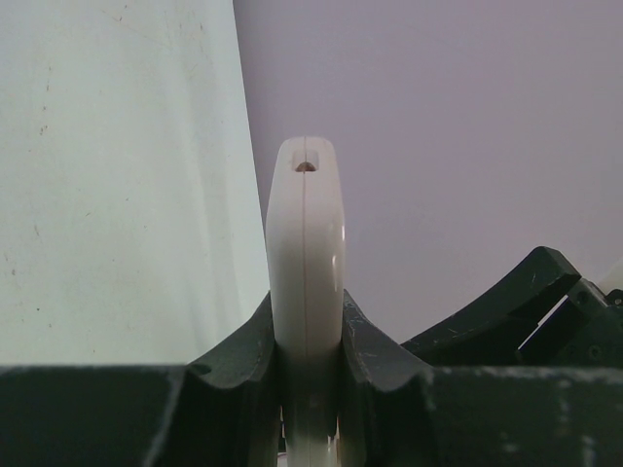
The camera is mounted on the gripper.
Input: What's the as-the-crow-flies distance from pixel 340,133 to the remote at 307,243, in inches? Round it. Just the number.
Output: 27
Input: How far off is the remote at 307,243 from whoever took this picture, in inches? Round it. Just the number.
Output: 3
Input: Which object has the greater depth, pixel 184,275 or pixel 206,372?
Output: pixel 184,275
Input: Does the camera see pixel 291,183 from a shorter distance than pixel 190,219?
Output: Yes.
Input: Kindly provide the distance between pixel 206,372 and pixel 183,173. (Unit: inches) Round it. Just the number.
Output: 15
Input: What's the camera depth reading for pixel 183,173, in inches? Round it. Just the number.
Output: 17
